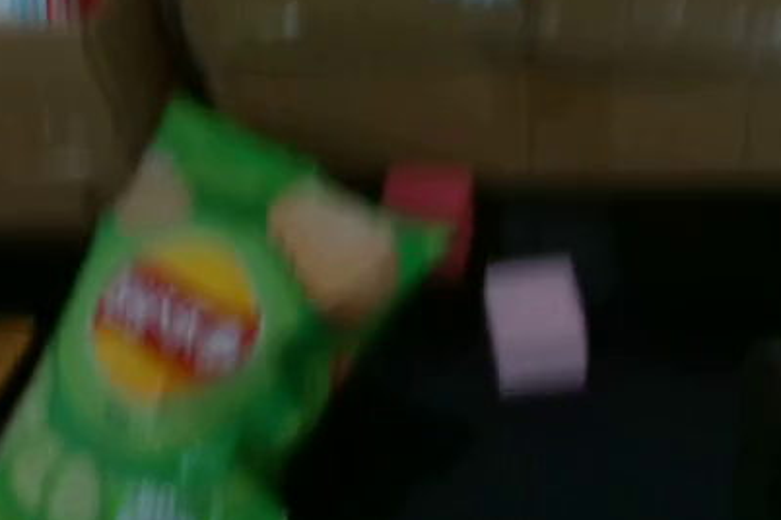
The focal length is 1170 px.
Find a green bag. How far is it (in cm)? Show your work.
Position in the image: (236, 274)
Edges: (62, 315), (300, 438)
Apparent size = sqrt((300 - 62)**2 + (438 - 315)**2) = 268 px
Actual size ~ 10.1 cm
Depth = focal length * actual size / apparent size = 1170 * 10.1 / 268 = 44.1 cm
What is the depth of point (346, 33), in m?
0.51
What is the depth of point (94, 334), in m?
0.44
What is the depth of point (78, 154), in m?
0.54
